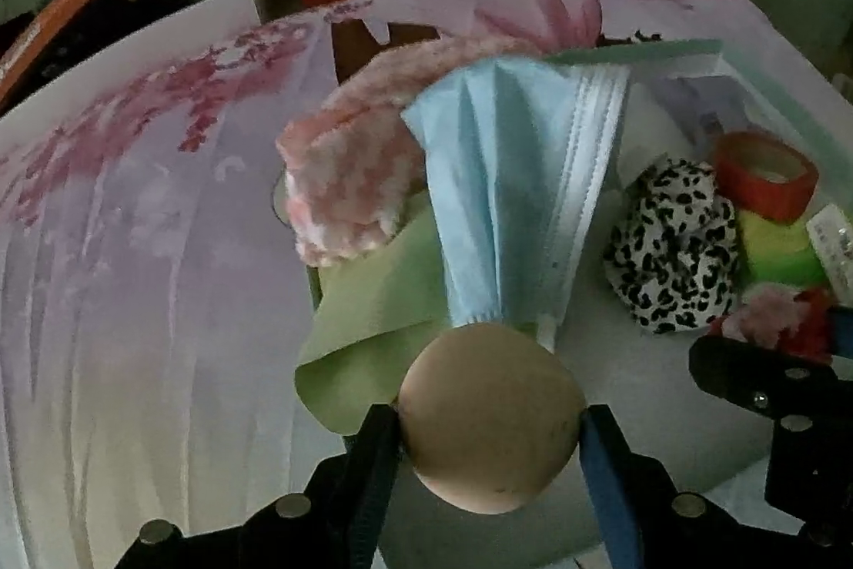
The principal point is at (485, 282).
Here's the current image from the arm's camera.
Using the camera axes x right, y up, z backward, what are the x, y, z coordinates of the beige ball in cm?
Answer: 0.1, -2.6, -11.1
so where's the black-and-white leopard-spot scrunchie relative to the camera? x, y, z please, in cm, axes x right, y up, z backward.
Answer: 7.4, 1.5, -17.9
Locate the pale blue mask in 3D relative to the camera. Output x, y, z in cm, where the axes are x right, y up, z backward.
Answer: 0.9, 4.6, -13.2
